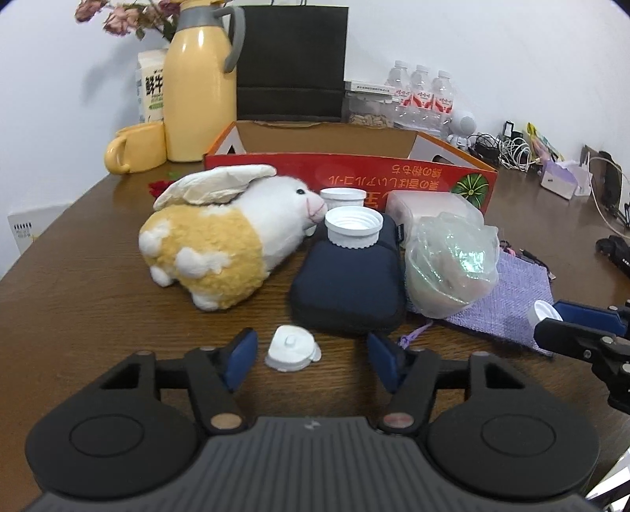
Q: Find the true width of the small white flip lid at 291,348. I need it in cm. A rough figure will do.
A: 3 cm.
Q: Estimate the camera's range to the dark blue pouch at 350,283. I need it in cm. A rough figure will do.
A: 18 cm.
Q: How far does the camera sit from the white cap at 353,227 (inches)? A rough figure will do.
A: 8 in.
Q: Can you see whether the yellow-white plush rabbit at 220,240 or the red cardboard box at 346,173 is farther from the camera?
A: The red cardboard box.
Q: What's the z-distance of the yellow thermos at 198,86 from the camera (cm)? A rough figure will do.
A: 39 cm.
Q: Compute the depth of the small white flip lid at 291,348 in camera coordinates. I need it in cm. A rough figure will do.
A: 16 cm.
